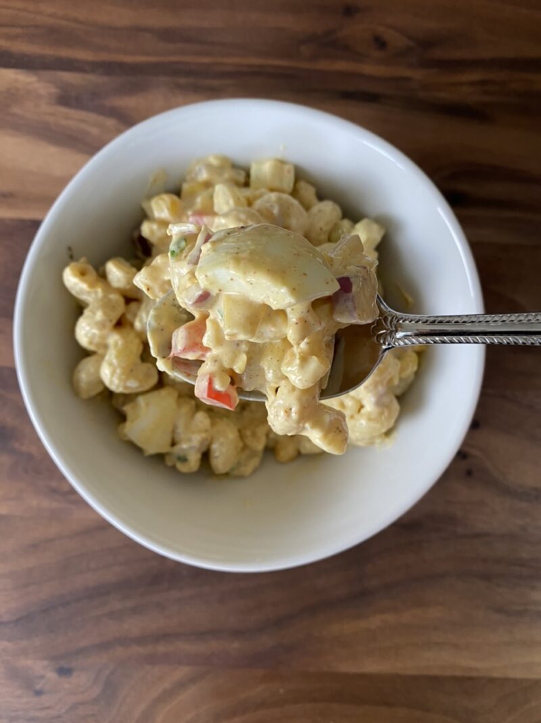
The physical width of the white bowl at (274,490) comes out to 0.15 m.
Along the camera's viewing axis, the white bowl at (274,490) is 0.32 m out.
